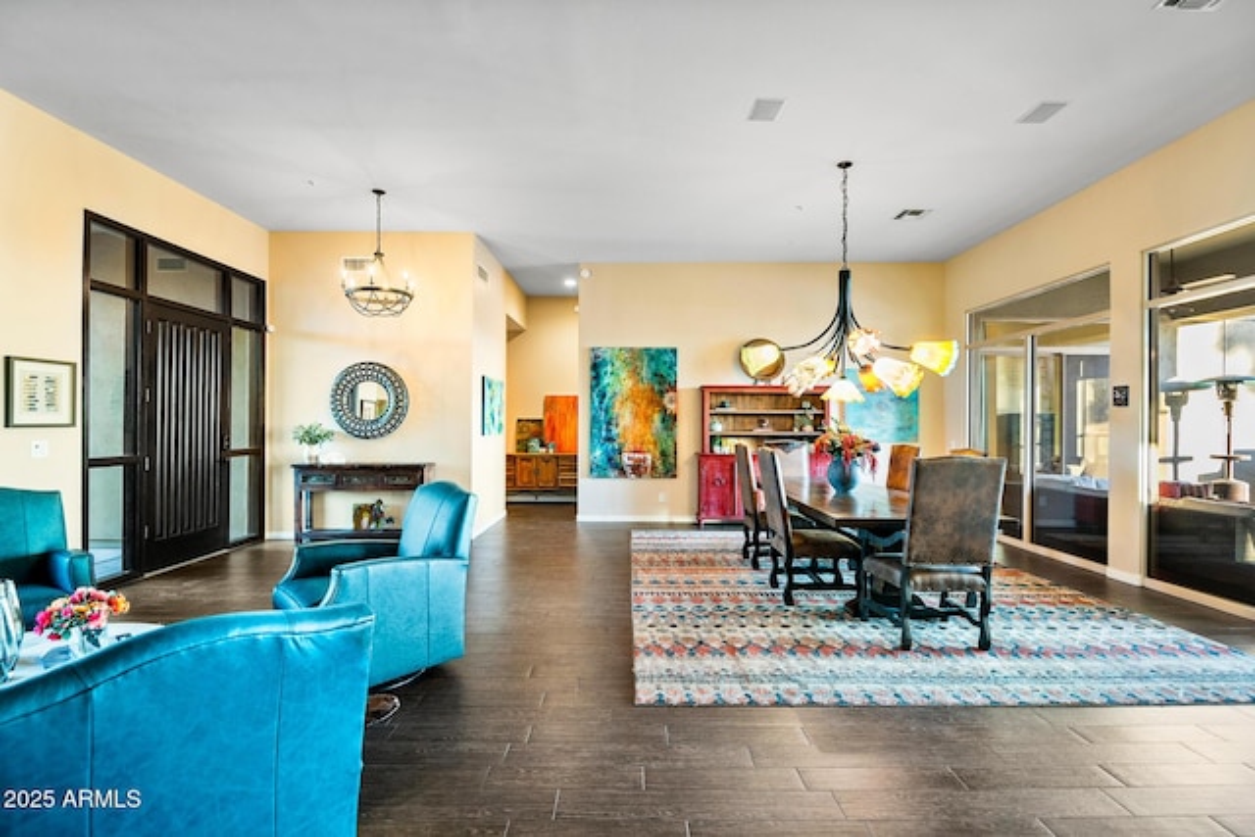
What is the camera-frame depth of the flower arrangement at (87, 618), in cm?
204.1
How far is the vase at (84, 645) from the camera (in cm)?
205.5
